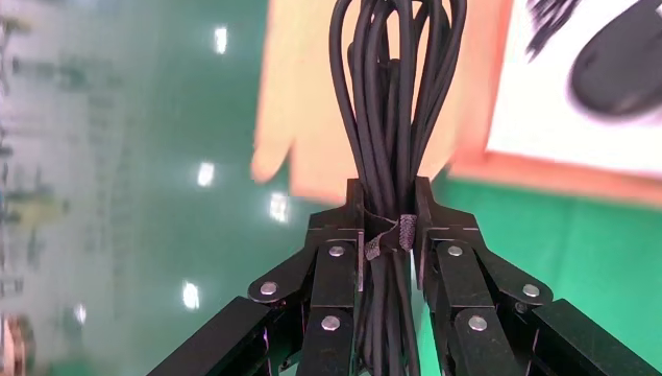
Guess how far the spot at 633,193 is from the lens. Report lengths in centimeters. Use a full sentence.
The spot at 633,193 appears at a camera distance of 27 cm.
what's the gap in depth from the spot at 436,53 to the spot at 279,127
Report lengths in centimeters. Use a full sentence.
The depth of the spot at 279,127 minus the depth of the spot at 436,53 comes out to 30 cm.
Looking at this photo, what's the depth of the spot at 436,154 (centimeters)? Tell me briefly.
The spot at 436,154 sits 33 cm from the camera.
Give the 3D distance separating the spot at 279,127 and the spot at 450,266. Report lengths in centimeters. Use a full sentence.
The spot at 279,127 and the spot at 450,266 sit about 35 cm from each other.
